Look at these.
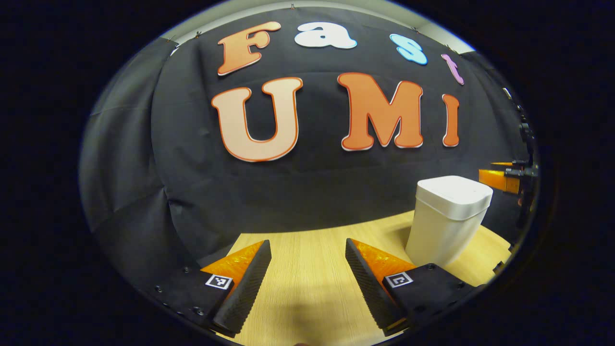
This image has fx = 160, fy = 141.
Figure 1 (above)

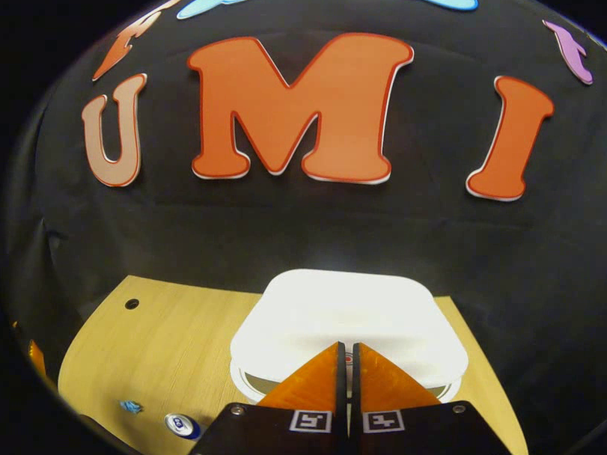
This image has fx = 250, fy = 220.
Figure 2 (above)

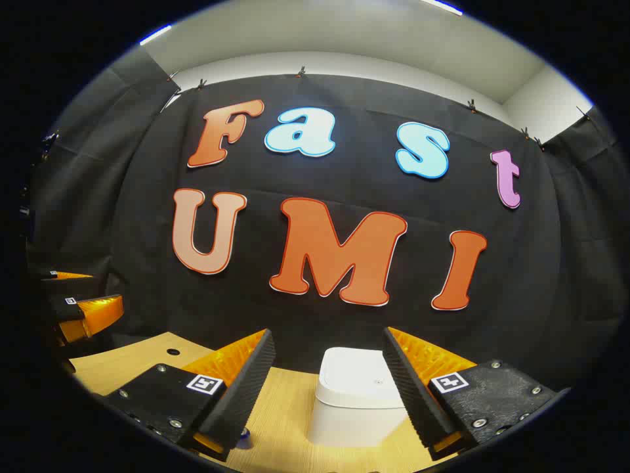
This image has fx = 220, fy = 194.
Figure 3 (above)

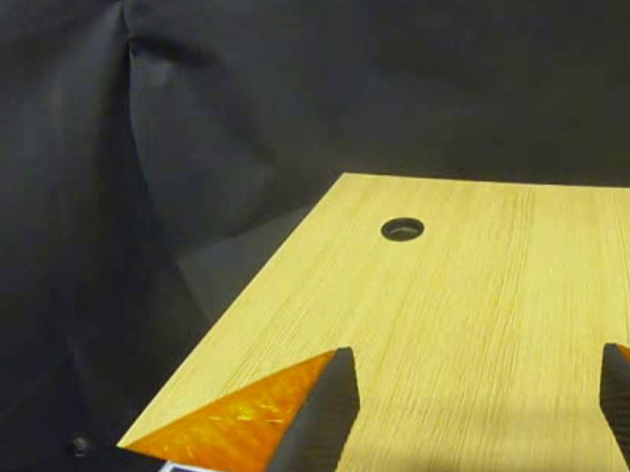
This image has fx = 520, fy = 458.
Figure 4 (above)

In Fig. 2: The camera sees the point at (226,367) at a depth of fifteen inches.
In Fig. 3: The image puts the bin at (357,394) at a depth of eight inches.
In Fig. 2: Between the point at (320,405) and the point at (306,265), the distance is sixteen inches.
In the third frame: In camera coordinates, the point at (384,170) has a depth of twenty inches.
